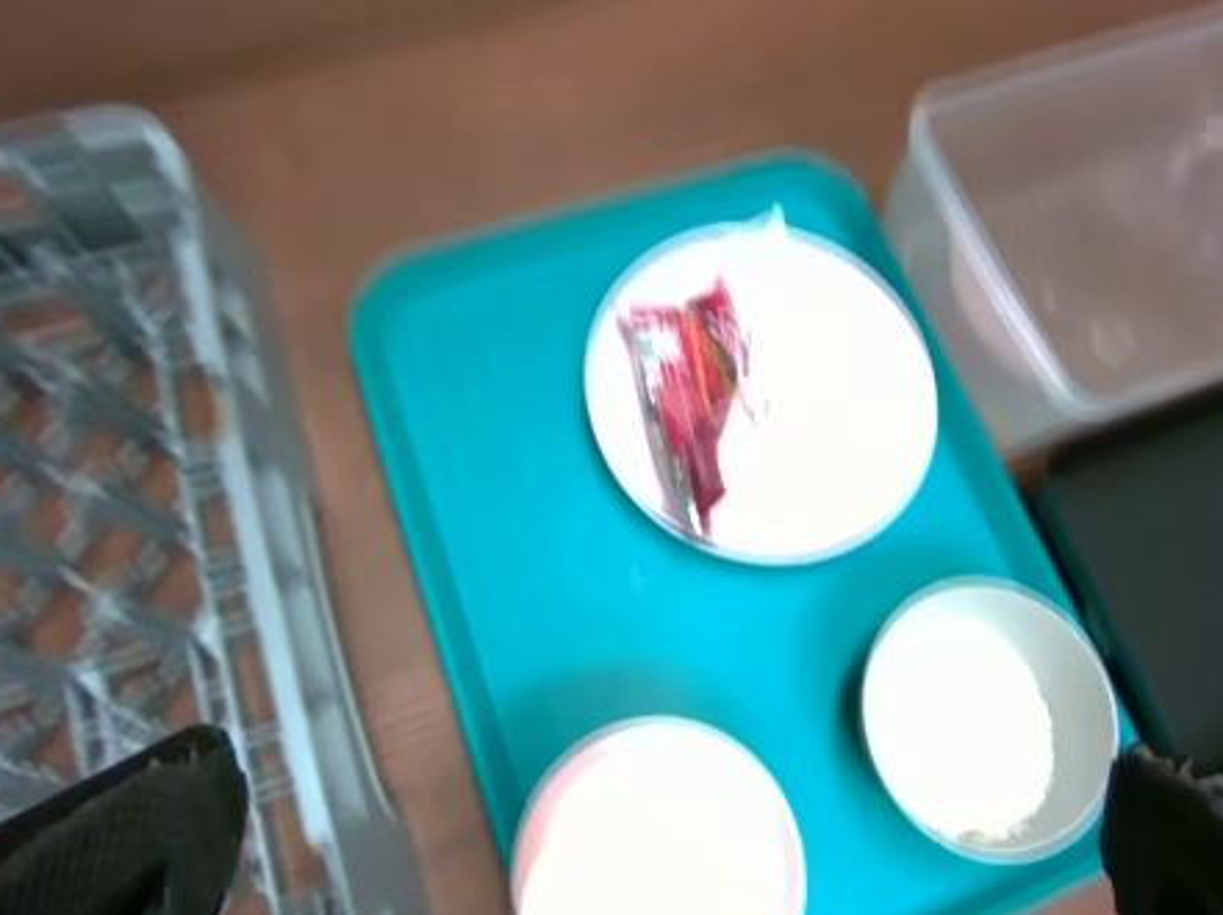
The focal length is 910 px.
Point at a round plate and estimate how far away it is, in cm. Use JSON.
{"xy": [830, 428], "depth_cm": 48.2}
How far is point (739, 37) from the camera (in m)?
0.574
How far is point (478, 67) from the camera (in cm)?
54.5
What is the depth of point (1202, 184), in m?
0.575
